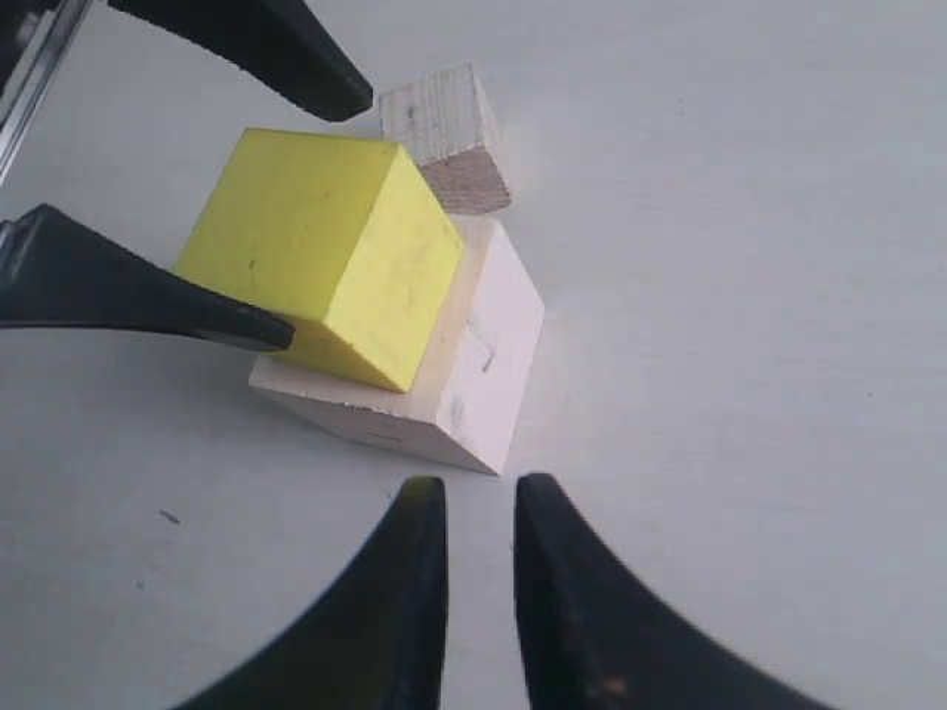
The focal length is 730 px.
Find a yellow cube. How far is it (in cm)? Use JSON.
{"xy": [323, 230], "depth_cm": 21.3}
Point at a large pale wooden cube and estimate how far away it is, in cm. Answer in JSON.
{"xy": [459, 413], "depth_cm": 26.1}
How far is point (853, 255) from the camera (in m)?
0.300
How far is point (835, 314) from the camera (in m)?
0.293
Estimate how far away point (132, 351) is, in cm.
41.8
